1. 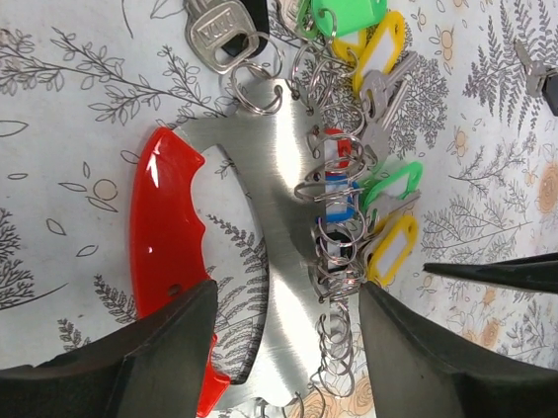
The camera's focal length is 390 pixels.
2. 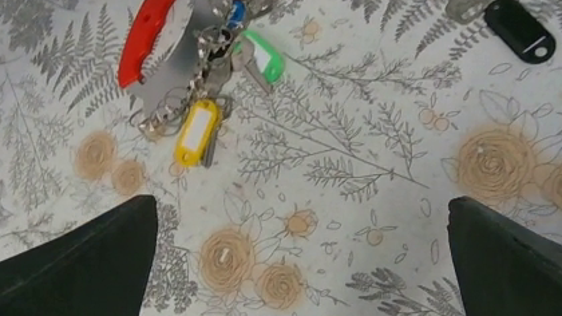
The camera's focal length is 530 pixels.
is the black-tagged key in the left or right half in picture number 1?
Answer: Right.
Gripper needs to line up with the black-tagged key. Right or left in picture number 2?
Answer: Right.
